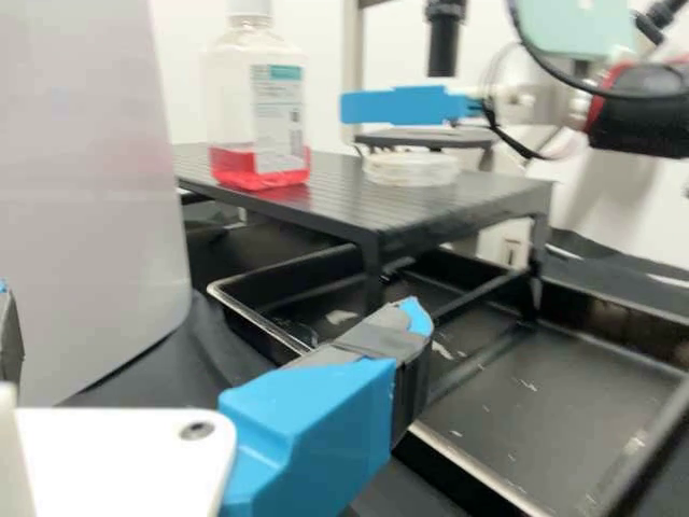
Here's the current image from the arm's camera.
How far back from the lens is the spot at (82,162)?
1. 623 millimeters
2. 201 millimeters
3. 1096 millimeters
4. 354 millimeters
4. 354 millimeters
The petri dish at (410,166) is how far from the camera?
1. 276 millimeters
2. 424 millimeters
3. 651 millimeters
2. 424 millimeters
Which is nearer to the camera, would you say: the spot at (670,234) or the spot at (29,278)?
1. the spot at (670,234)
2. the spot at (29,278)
2. the spot at (29,278)
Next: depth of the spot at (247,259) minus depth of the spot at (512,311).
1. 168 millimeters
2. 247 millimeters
1. 168 millimeters
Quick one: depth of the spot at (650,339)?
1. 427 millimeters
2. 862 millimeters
1. 427 millimeters
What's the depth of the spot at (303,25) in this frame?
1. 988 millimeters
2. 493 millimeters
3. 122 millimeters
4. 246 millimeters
1. 988 millimeters
